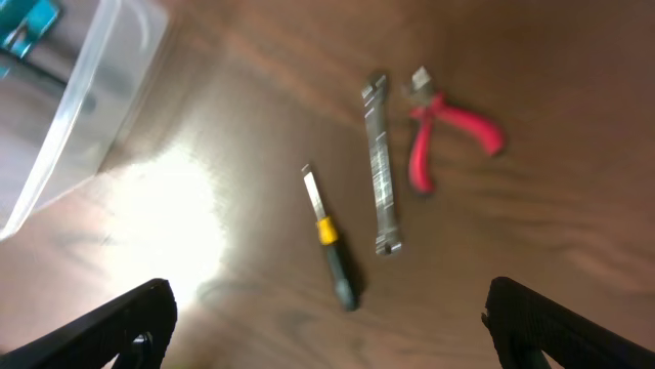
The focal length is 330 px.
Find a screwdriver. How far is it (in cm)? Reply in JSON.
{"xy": [329, 235], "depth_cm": 30.9}
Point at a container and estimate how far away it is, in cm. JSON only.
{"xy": [59, 126], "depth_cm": 19.5}
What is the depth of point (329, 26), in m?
0.267
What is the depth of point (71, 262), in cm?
32.0
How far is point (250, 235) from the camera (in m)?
0.318
